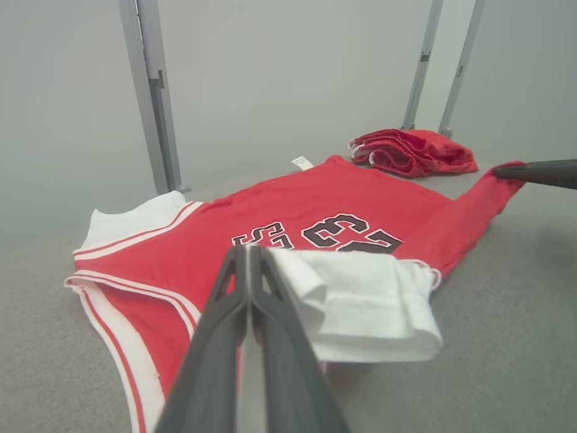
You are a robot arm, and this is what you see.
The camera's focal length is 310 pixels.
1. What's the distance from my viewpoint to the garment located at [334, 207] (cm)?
Approximately 38.3 centimetres.
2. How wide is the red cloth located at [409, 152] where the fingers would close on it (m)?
Approximately 0.069 metres.
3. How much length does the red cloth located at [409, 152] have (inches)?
Approximately 7.2 inches.
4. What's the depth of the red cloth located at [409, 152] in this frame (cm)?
Approximately 45.8 centimetres.
